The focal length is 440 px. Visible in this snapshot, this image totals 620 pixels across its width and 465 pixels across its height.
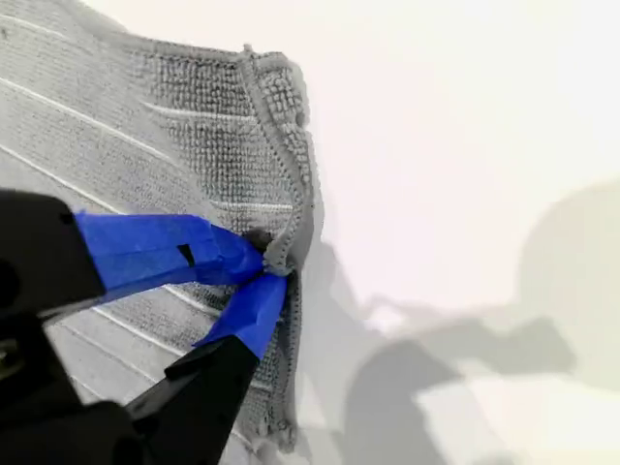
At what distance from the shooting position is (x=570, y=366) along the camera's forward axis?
4.59 inches

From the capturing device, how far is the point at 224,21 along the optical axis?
137 mm

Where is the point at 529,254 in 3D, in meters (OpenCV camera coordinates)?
(0.056, 0.006, 0.115)

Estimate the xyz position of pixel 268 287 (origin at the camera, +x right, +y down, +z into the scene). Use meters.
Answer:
(-0.014, 0.017, 0.134)

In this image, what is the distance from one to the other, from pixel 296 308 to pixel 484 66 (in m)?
0.09

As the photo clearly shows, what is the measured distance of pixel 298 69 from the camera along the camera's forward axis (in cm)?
13.0

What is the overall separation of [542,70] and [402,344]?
3.31 inches

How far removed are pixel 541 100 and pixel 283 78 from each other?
0.07 metres

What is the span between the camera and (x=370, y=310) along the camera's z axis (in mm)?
138

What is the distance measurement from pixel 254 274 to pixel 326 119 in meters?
0.05

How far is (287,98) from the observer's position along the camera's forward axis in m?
0.13

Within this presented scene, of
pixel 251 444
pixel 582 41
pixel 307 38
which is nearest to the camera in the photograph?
pixel 582 41

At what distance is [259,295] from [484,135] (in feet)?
0.25

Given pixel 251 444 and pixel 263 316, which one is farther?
pixel 251 444

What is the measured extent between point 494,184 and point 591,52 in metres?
0.04

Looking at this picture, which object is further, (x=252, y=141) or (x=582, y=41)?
(x=252, y=141)

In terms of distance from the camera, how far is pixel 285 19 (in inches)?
5.03

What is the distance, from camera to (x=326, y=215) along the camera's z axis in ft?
0.45

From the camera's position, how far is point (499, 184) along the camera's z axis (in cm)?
11.4

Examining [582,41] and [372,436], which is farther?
[372,436]

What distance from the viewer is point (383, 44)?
11.8 cm

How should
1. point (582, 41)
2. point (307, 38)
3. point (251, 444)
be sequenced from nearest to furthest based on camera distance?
point (582, 41)
point (307, 38)
point (251, 444)

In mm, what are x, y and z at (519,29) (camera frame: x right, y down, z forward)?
(49, -48, 104)
